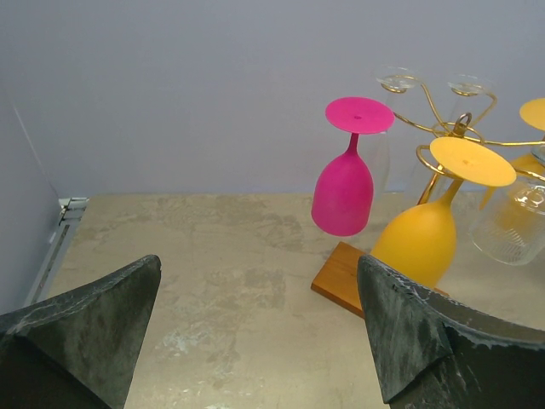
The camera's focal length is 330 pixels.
distance camera to pixel x=249, y=66 - 58.6cm
measured depth of the rack located at x=461, y=129 - 37.1cm
pixel x=235, y=237 or pixel x=246, y=390 farther away - pixel x=235, y=237
spatial distance pixel x=235, y=237 to the rack located at x=461, y=129 - 43.5cm
farther of pixel x=256, y=146 and pixel x=137, y=394 - pixel x=256, y=146
camera-to-pixel x=138, y=213 distance - 68.7cm
depth to pixel x=64, y=142 - 62.9cm
